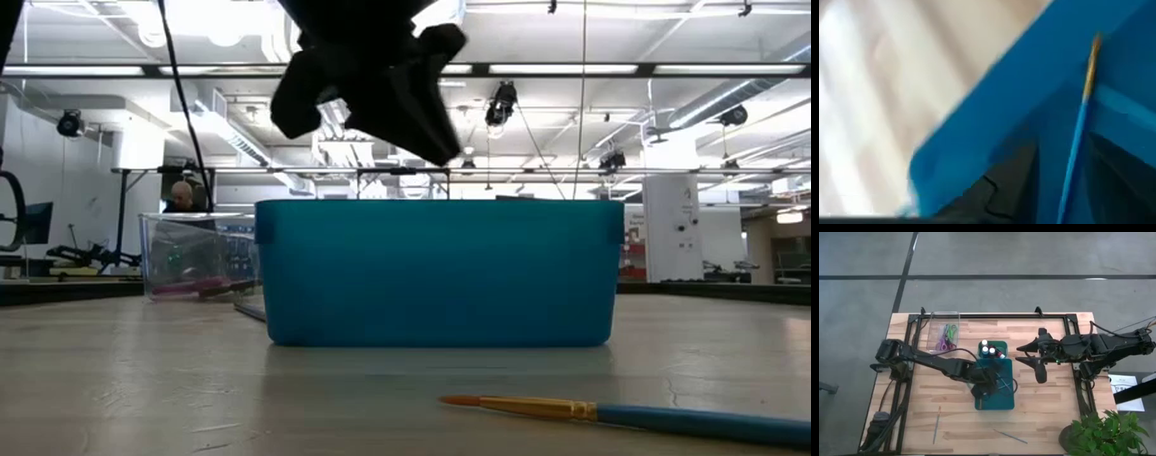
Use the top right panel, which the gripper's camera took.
<question>To center the gripper on the gold ferrule located at 1090,77, go left or right? Tell me briefly.</question>
<answer>Right, I think.</answer>
<question>how far till the fingertips are even with the gold ferrule located at 1090,77
Tell me briefly.</question>
<answer>Roughly 12.5 cm.</answer>
